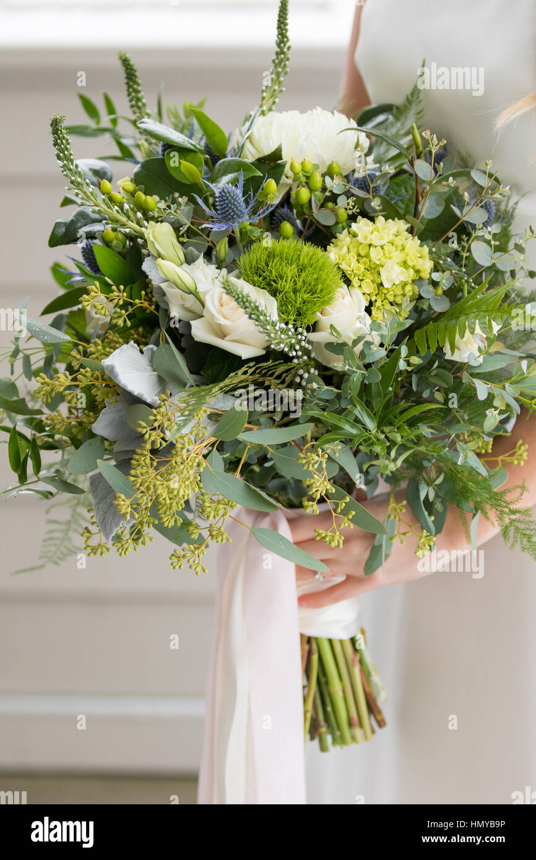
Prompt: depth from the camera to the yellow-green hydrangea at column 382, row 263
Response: Its depth is about 23.2 in.

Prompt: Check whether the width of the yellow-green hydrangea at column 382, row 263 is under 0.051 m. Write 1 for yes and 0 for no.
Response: 0

